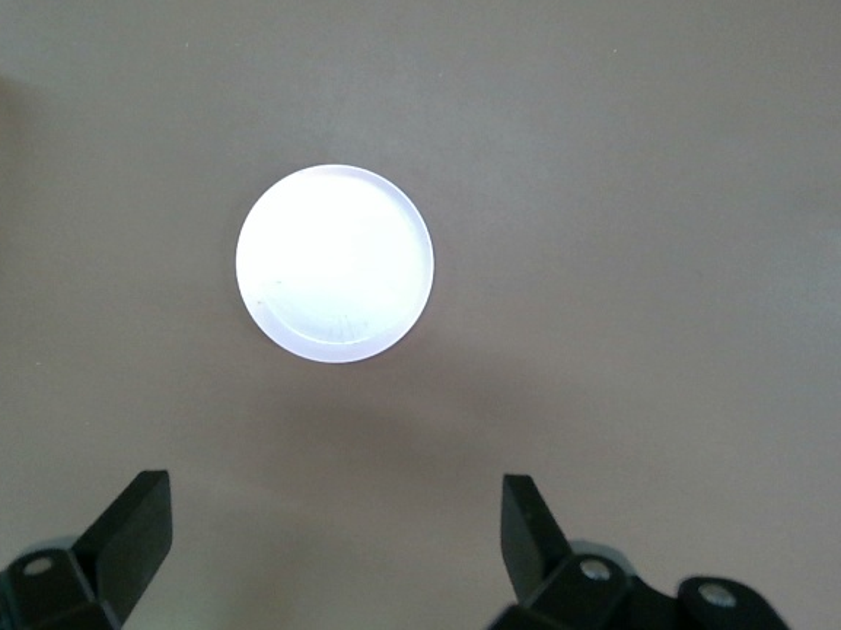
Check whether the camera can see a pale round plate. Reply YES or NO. YES
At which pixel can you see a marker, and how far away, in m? not in this picture
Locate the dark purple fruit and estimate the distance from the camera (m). not visible
